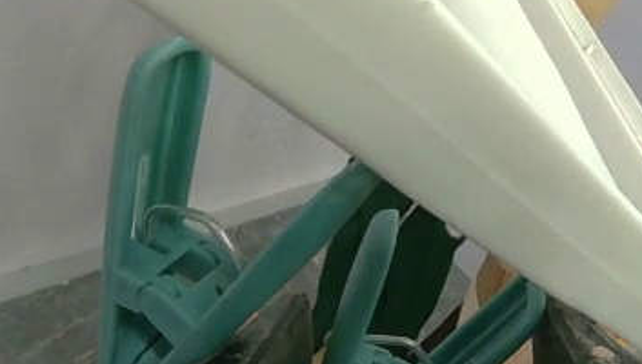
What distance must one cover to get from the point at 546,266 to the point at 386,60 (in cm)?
4.1

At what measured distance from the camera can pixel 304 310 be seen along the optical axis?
0.452 feet

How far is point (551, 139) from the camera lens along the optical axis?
0.305 feet

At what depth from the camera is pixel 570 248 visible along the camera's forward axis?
0.343ft

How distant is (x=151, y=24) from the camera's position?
1.738 ft

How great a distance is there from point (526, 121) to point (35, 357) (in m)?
0.523

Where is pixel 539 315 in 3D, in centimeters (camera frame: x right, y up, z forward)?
(3.7, -2.3, 12.9)

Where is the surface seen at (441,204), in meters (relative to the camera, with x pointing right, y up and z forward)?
(0.015, -0.003, 0.096)

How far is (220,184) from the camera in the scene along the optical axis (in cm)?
71.8

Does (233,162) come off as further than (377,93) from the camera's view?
Yes

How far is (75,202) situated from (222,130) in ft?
0.429

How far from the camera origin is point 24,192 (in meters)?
0.562

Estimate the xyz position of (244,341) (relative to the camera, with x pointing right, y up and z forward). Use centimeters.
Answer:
(-1.1, -2.4, 11.8)

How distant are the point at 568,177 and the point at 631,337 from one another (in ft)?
0.126

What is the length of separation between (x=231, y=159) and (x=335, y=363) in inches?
22.54

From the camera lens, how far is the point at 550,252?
0.341 ft

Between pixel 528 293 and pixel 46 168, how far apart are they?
18.99 inches

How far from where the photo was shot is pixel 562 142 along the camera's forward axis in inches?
3.70

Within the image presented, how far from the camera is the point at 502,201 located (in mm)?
97
